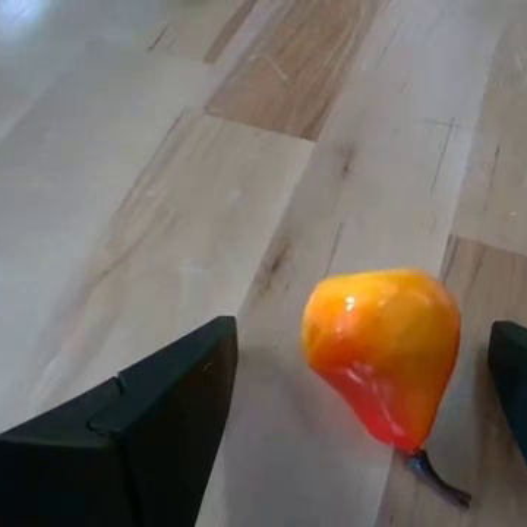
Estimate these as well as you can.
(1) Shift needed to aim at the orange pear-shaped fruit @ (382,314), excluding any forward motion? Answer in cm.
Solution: 0.1 centimeters to the right; 1.8 centimeters up
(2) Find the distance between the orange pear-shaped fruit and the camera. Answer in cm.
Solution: 8.6 centimeters
